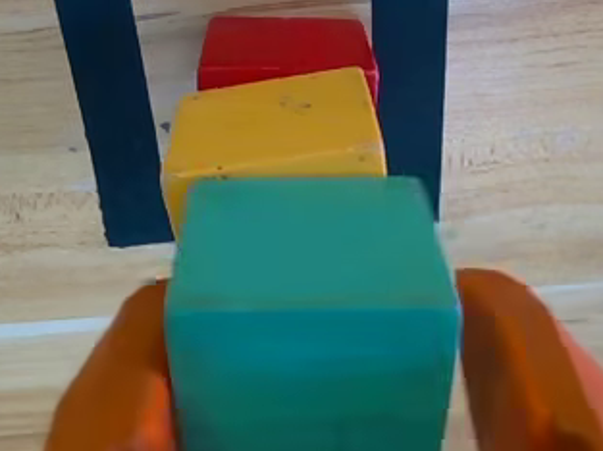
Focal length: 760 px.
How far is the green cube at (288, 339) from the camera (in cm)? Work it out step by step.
Actual size ≈ 4.0 cm
Endpoints: (168, 339), (459, 339)
Size in the image = 459 - 168 = 291 px
Depth = focal length * actual size / size in the image = 760 * 4.0 / 291 = 10.4 cm
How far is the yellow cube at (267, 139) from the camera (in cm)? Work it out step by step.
Actual size ≈ 4.1 cm
Endpoints: (163, 171), (371, 108)
Size in the image = sqrt((371 - 163)^2 + (171 - 108)^2) = 217 px
Depth = focal length * actual size / size in the image = 760 * 4.1 / 217 = 14.4 cm
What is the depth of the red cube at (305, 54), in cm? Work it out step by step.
Actual size ≈ 3.9 cm
Endpoints: (204, 51), (373, 57)
Size in the image = sqrt((373 - 204)^2 + (57 - 51)^2) = 169 px
Depth = focal length * actual size / size in the image = 760 * 3.9 / 169 = 17.5 cm
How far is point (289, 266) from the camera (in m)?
0.110
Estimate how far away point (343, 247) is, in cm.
11.3
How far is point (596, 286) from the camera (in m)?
0.246
